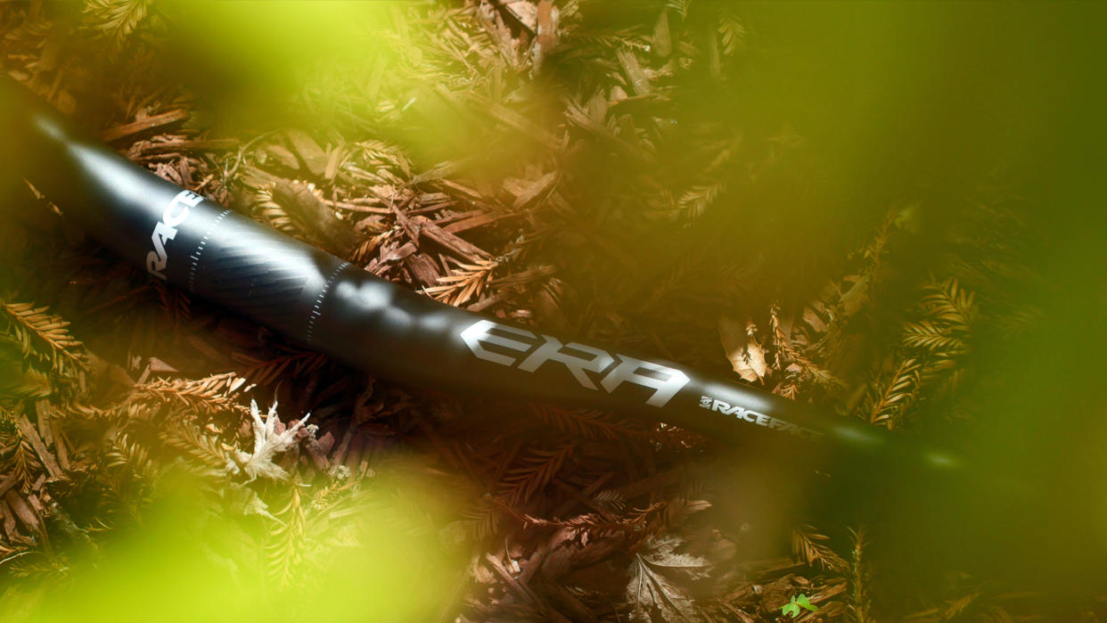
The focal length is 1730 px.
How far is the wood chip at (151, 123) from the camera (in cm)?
66.2
